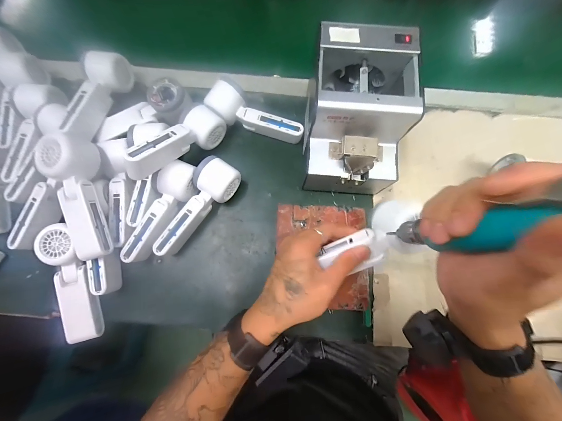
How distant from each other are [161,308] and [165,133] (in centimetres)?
25.9

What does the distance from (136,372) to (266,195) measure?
3.186 feet

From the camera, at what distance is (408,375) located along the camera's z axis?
752 millimetres

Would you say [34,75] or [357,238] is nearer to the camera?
[357,238]

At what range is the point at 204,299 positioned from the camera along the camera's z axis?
363mm

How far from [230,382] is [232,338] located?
45 mm

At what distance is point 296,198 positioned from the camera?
1.299 ft

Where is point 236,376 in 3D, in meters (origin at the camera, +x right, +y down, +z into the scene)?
(-0.050, 0.187, 0.268)

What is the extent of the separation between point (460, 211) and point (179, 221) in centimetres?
33.1

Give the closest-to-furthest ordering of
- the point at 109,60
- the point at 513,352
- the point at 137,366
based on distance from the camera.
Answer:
the point at 513,352
the point at 109,60
the point at 137,366

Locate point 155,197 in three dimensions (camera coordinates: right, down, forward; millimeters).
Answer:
(-192, -21, 362)

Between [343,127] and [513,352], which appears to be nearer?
[513,352]

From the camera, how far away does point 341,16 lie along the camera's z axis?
2.631ft

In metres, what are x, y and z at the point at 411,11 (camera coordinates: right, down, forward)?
(0.413, -0.631, 0.751)

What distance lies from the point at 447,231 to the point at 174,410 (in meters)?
0.321

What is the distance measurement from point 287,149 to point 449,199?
0.278 meters

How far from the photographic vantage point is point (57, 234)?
321 millimetres

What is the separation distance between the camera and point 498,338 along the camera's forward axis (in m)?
0.188

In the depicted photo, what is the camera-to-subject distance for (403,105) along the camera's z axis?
0.885 feet

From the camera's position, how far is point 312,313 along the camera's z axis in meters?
0.251

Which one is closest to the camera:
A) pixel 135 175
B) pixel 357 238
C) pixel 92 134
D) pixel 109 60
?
pixel 357 238

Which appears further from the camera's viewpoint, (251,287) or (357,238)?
(251,287)

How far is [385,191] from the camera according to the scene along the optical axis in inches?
15.73
